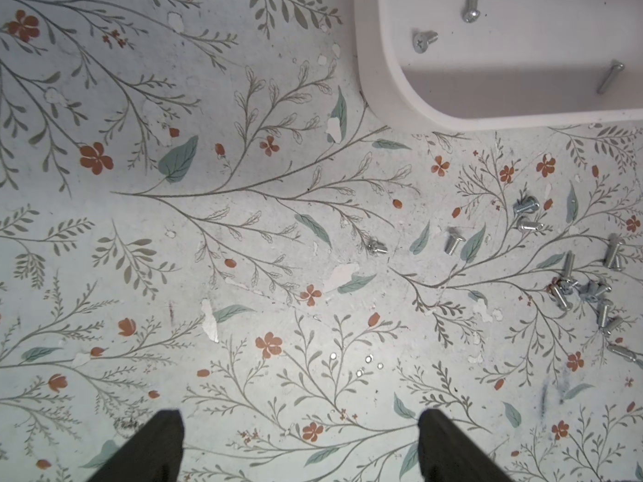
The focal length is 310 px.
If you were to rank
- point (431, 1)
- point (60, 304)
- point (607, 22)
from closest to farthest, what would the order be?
point (60, 304) → point (431, 1) → point (607, 22)

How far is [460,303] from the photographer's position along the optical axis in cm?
25.6

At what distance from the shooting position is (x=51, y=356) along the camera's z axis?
19.7 cm

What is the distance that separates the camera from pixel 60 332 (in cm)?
19.7

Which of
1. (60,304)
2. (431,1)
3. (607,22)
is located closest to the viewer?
(60,304)

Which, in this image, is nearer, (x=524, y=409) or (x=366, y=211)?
(x=366, y=211)

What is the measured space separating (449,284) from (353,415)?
0.126m

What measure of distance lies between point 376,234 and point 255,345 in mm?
119

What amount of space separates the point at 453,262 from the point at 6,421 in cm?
33.6

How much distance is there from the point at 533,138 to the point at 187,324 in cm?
29.2

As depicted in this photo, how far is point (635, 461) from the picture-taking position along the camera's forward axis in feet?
1.033

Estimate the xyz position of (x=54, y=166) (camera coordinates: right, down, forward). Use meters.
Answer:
(-0.168, -0.044, 0.188)

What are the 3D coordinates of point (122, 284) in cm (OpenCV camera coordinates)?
(-13.4, 2.8, 20.2)

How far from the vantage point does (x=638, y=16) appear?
253mm

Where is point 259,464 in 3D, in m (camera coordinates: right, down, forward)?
(-0.049, 0.165, 0.237)

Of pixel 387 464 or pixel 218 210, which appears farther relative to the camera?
pixel 387 464

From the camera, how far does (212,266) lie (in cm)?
21.3

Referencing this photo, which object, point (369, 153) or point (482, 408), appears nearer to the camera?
point (369, 153)

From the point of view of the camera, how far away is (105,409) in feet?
0.681

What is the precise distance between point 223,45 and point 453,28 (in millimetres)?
160

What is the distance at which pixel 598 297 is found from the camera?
11.07 inches

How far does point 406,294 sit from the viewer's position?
24.6 cm

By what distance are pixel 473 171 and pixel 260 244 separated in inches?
6.72
